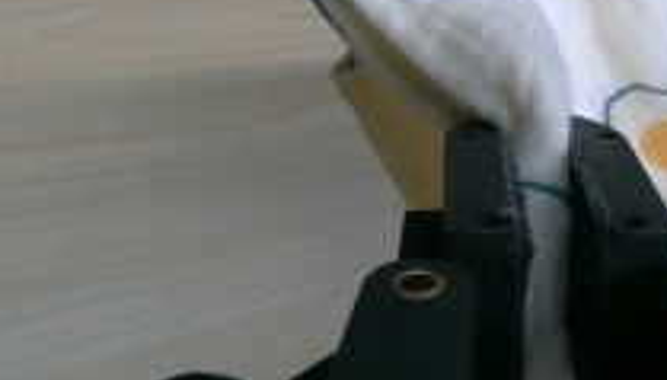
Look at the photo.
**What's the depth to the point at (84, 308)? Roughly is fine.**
The distance between the lens and the point at (84, 308) is 24 cm.

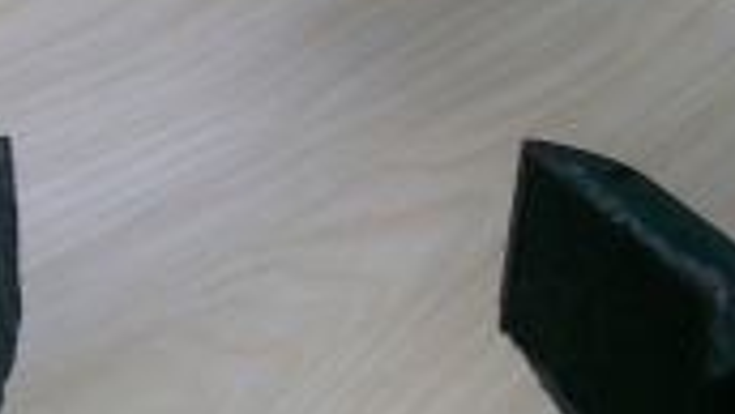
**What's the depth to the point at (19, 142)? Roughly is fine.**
The distance between the lens and the point at (19, 142) is 26 cm.

